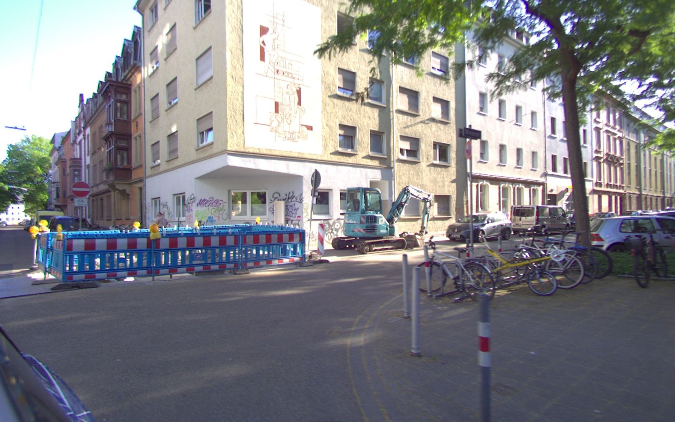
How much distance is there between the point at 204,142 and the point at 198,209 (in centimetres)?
302

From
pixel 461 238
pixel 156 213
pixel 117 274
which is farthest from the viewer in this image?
pixel 156 213

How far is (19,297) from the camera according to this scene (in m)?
7.44

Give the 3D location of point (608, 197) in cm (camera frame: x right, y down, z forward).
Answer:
(3186, -141, 4043)

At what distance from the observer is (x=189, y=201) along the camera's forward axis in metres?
16.7

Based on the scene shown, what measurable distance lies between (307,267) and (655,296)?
802 cm

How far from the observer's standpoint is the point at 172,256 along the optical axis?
8453mm

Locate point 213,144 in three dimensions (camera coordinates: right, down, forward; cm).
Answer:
(-494, -266, 1463)

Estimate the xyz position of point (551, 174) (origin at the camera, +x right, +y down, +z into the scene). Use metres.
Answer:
(19.68, -3.06, 31.43)

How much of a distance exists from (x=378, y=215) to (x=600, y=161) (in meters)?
37.8

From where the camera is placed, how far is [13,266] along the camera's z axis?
1440cm

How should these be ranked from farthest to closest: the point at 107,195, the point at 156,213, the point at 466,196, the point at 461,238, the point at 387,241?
the point at 107,195 > the point at 466,196 > the point at 156,213 > the point at 461,238 > the point at 387,241

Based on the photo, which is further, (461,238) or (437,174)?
(437,174)

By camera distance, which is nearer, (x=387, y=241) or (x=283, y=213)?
(x=387, y=241)

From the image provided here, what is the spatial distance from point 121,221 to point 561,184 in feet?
126

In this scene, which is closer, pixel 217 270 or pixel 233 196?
pixel 217 270

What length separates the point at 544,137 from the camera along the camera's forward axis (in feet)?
101

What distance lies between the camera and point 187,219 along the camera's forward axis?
1686cm

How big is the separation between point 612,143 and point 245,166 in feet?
154

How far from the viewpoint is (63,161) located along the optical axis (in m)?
55.6

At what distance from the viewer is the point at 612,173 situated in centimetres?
4171

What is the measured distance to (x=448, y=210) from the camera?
22.3 metres

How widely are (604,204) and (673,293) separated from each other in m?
41.0
